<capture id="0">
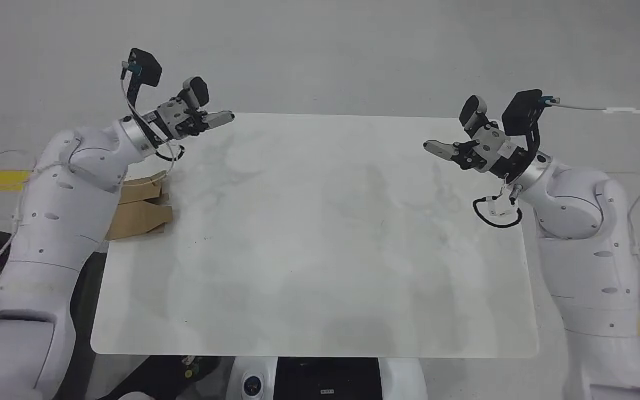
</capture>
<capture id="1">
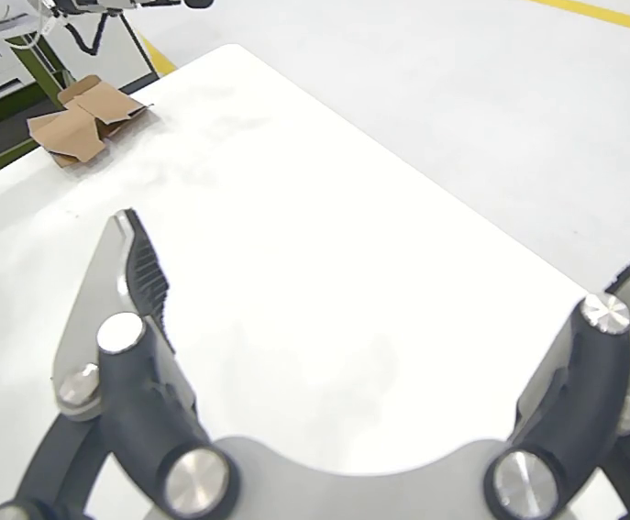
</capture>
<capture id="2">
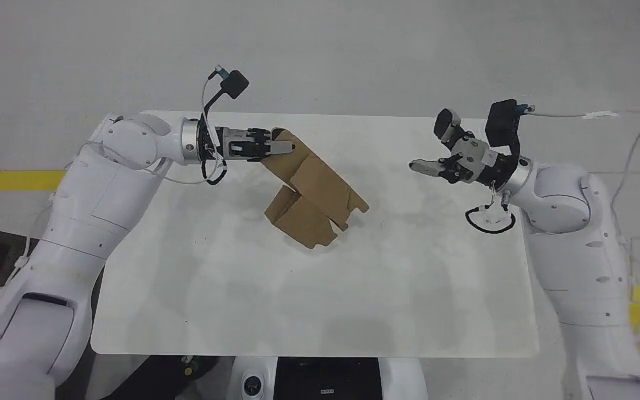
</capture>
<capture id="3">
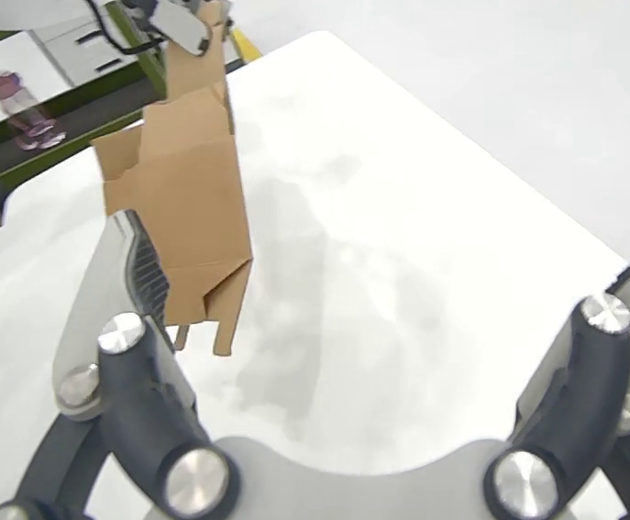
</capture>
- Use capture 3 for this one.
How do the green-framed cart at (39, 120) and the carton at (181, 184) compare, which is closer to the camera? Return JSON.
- {"answer": "carton"}
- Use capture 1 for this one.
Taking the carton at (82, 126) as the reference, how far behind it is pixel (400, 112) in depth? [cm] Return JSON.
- {"answer_cm": 75.5}
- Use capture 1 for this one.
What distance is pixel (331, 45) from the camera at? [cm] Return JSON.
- {"answer_cm": 172.9}
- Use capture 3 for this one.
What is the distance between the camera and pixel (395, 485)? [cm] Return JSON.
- {"answer_cm": 6.6}
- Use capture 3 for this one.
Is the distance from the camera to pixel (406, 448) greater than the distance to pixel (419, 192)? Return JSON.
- {"answer": false}
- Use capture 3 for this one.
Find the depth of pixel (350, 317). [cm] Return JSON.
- {"answer_cm": 40.8}
